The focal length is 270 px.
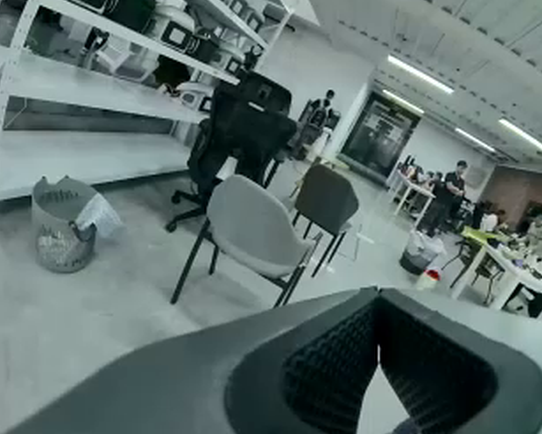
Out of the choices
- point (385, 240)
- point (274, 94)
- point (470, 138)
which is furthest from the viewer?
point (470, 138)

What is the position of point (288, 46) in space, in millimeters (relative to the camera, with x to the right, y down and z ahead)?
(145, -3377, 4809)

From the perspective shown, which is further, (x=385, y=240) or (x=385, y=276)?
(x=385, y=240)

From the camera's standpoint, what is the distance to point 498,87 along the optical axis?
271.6 cm

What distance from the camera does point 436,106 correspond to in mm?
4027

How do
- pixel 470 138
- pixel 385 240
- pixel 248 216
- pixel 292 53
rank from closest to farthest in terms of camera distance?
pixel 248 216 < pixel 385 240 < pixel 470 138 < pixel 292 53

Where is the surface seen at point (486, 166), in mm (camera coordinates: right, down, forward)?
(4182, -880, 4044)

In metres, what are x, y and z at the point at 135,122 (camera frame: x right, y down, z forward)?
(-1.337, -0.824, 2.536)

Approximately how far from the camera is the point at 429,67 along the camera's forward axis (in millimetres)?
3739

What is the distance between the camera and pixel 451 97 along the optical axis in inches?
148.70

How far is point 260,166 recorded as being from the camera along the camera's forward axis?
1.788m

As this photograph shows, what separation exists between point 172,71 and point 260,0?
2.119 m

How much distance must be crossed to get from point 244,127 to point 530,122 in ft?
16.257

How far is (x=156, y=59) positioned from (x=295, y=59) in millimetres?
2572

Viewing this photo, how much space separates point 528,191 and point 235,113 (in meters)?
5.326

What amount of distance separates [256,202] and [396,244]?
3.139 meters

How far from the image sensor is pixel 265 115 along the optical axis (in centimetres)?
152.4

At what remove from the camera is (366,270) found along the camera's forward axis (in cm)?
253.3

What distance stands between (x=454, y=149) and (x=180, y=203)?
478.8cm

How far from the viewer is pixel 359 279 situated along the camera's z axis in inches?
92.04

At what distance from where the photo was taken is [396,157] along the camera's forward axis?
4.752 m

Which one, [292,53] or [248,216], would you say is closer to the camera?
[248,216]
